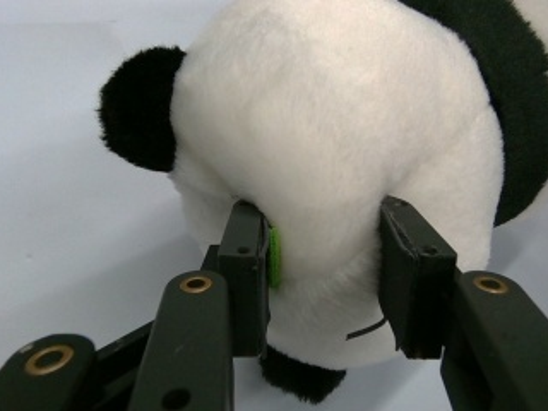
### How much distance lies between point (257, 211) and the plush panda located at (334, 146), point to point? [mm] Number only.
27

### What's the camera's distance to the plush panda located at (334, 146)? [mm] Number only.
99

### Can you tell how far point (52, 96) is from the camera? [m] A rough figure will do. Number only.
0.21

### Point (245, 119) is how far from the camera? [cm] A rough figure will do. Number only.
10

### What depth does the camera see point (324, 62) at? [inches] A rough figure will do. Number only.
4

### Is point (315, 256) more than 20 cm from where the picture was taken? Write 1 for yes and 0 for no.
0

